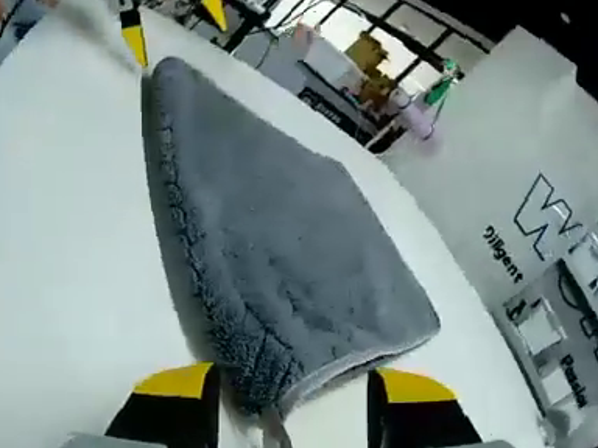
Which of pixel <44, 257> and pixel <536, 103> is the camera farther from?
pixel <536, 103>

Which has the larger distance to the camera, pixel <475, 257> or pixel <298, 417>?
pixel <475, 257>

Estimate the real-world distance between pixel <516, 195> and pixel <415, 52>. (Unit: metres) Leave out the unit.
2.35

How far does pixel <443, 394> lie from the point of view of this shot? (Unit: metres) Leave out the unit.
0.08

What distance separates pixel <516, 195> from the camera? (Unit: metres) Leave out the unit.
2.33

